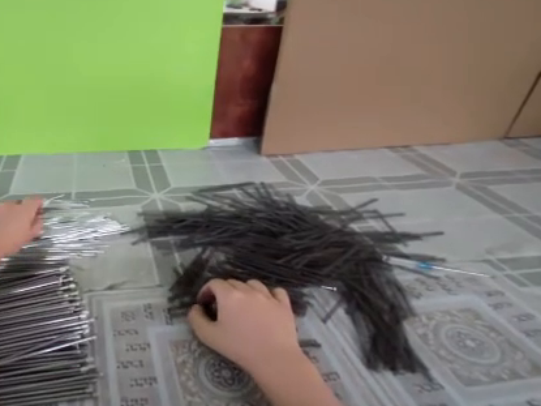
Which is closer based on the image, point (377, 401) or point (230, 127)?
point (377, 401)

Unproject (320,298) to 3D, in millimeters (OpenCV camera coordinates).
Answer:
(50, 140, 507)

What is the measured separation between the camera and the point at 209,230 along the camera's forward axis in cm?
56.7

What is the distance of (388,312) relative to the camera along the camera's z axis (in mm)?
511

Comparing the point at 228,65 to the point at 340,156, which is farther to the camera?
the point at 340,156

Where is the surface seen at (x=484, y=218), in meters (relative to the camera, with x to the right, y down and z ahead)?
(0.313, 0.028, 0.765)

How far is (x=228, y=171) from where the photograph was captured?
30.08 inches

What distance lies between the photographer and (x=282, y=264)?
1.655 ft

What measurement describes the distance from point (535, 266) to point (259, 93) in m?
0.55

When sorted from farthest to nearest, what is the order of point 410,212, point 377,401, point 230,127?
1. point 230,127
2. point 410,212
3. point 377,401

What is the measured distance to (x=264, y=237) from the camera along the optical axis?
1.879 ft

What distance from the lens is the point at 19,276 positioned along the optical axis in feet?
1.39

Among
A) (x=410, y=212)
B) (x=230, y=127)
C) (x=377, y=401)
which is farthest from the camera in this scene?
(x=230, y=127)

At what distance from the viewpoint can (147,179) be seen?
2.255 feet

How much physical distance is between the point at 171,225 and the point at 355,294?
0.24 metres

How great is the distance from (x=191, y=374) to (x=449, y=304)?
0.32m

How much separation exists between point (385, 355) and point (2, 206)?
43.4 centimetres

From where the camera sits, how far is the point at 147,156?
0.77 meters

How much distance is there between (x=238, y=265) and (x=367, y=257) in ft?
0.56

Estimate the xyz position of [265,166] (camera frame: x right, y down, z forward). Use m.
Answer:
(-0.011, -0.092, 0.805)

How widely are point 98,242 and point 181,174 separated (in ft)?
0.85

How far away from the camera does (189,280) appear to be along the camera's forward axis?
481mm

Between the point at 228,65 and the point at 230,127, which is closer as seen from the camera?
the point at 228,65
